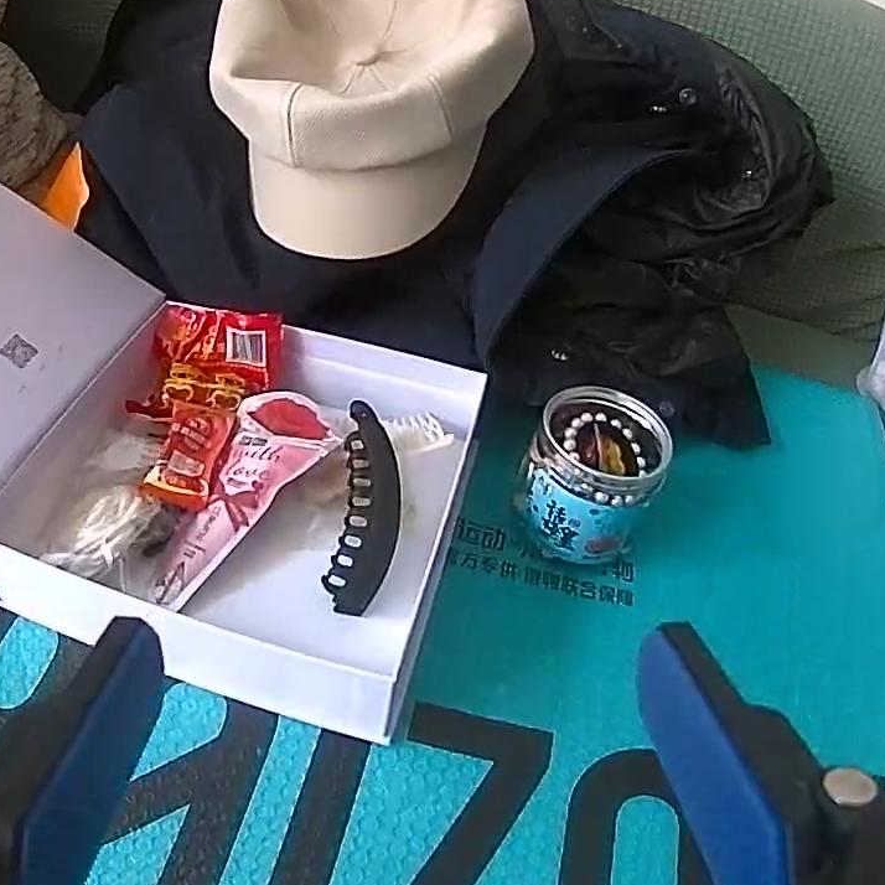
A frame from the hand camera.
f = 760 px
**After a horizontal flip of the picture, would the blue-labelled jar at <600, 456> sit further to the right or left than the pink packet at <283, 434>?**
Left

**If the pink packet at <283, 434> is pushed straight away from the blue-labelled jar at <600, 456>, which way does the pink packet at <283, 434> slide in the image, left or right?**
Left

